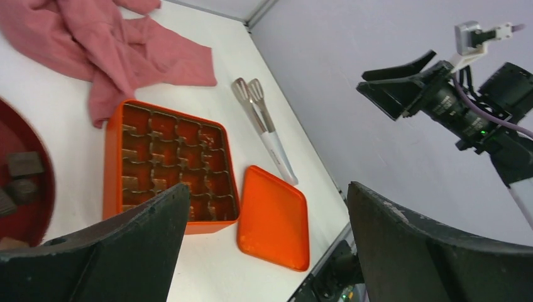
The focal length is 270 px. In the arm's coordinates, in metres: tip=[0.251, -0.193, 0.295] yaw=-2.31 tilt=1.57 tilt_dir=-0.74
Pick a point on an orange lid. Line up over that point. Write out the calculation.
Orange lid: at (273, 231)
Going straight down, the gripper lands at: (106, 284)
Error right in the image ~ 0.266 m
Error up in the image ~ 0.141 m
Image right, in the arm's axes = (cos(yaw), sin(yaw)) = (cos(-2.31), sin(-2.31)) = (-0.674, -0.739)
Image up, in the arm's axes = (-sin(yaw), cos(yaw)) = (0.739, -0.674)
Move = error right * image right + error up * image up = 0.266 * (-0.674, -0.739) + 0.141 * (0.739, -0.674) = (-0.075, -0.292) m
Target = tip + move = (0.251, -0.193) + (-0.075, -0.292) = (0.176, -0.485) m
Length of the move = sqrt((-0.075)**2 + (-0.292)**2) = 0.301 m
Lined up already (within 0.02 m)? 0.301 >= 0.02, so no
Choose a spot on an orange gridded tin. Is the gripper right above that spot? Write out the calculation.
Orange gridded tin: at (167, 148)
Going straight down, the gripper lands at: (106, 284)
Error right in the image ~ 0.011 m
Error up in the image ~ 0.188 m
Image right, in the arm's axes = (cos(yaw), sin(yaw)) = (cos(-2.31), sin(-2.31)) = (-0.674, -0.739)
Image up, in the arm's axes = (-sin(yaw), cos(yaw)) = (0.739, -0.674)
Move = error right * image right + error up * image up = 0.011 * (-0.674, -0.739) + 0.188 * (0.739, -0.674) = (0.132, -0.135) m
Target = tip + move = (0.251, -0.193) + (0.132, -0.135) = (0.383, -0.328) m
Length of the move = sqrt(0.132**2 + (-0.135)**2) = 0.189 m
Lined up (within 0.02 m)? 0.189 >= 0.02, so no
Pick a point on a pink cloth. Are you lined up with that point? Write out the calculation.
Pink cloth: at (126, 55)
Going straight down, the gripper lands at: (106, 284)
Error right in the image ~ -0.098 m (measured in the arm's xy plane; from this camera angle, the point appears right of the landing spot)
Error up in the image ~ 0.327 m
Image right, in the arm's axes = (cos(yaw), sin(yaw)) = (cos(-2.31), sin(-2.31)) = (-0.674, -0.739)
Image up, in the arm's axes = (-sin(yaw), cos(yaw)) = (0.739, -0.674)
Move = error right * image right + error up * image up = -0.098 * (-0.674, -0.739) + 0.327 * (0.739, -0.674) = (0.308, -0.148) m
Target = tip + move = (0.251, -0.193) + (0.308, -0.148) = (0.559, -0.341) m
Length of the move = sqrt(0.308**2 + (-0.148)**2) = 0.342 m
Lined up (within 0.02 m)? 0.342 >= 0.02, so no
